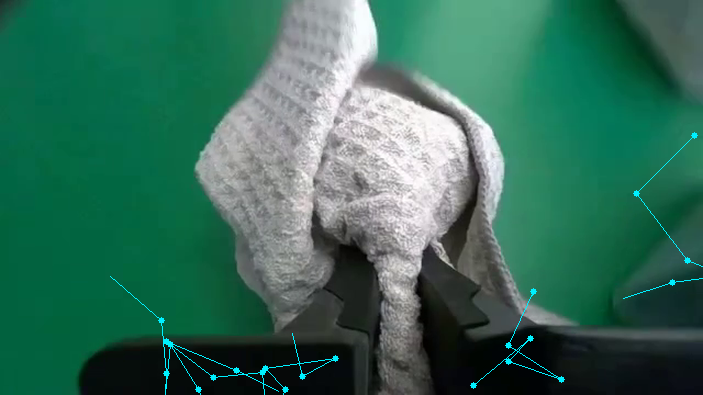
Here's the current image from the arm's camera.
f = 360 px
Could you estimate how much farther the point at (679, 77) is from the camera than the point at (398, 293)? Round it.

18 centimeters

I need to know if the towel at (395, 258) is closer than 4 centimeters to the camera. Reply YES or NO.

NO

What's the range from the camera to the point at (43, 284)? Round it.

17 centimeters

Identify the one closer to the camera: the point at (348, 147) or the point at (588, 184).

the point at (348, 147)

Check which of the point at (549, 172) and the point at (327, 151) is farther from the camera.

the point at (549, 172)

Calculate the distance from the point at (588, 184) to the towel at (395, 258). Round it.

19 centimeters

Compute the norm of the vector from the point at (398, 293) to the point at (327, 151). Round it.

5 centimeters

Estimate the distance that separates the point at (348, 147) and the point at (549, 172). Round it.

17 centimeters

